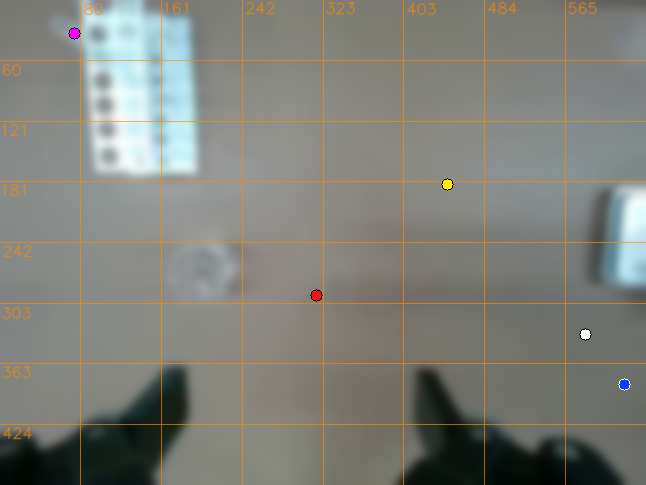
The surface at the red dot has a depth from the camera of 61.0 centimetres.
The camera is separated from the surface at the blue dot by 64.5 centimetres.
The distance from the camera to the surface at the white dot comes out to 63.2 centimetres.
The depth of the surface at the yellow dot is 59.6 centimetres.
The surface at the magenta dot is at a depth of 39.9 centimetres.
